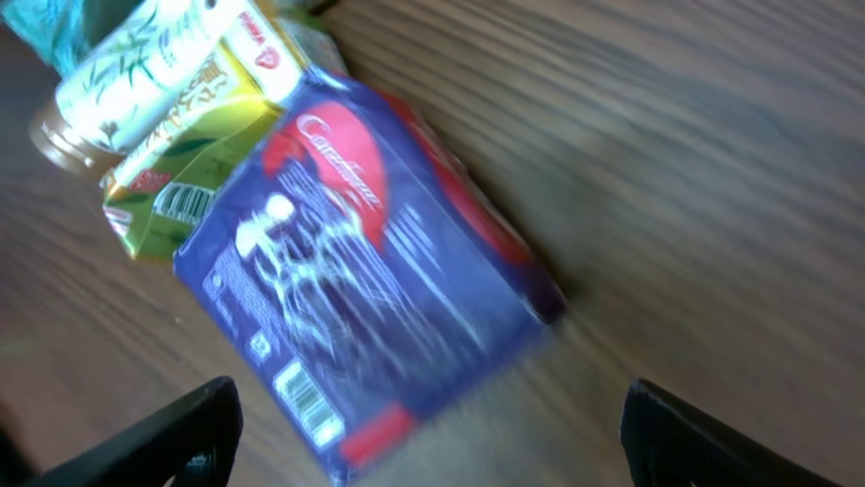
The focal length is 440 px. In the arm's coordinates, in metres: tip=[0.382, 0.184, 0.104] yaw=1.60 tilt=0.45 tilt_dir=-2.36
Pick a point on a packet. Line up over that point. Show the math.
Packet: pixel (376, 291)
Spot straight below the gripper: (480, 330)
Offset right in the image: about -0.038 m
Offset up in the image: about 0.010 m
Image right, in the arm's axes = (cos(yaw), sin(yaw)) = (cos(1.60), sin(1.60)) = (-0.029, 1.000)
Image up, in the arm's axes = (-sin(yaw), cos(yaw)) = (-1.000, -0.029)
Move = offset right * image right + offset up * image up = -0.038 * (-0.029, 1.000) + 0.010 * (-1.000, -0.029) = (-0.009, -0.038) m
Target = tip + move = (0.382, 0.184) + (-0.009, -0.038) = (0.373, 0.146) m
Length of the move = sqrt((-0.009)^2 + (-0.038)^2) = 0.039 m
Lined up to begin with (within 0.02 m)? 0.039 >= 0.02, so no
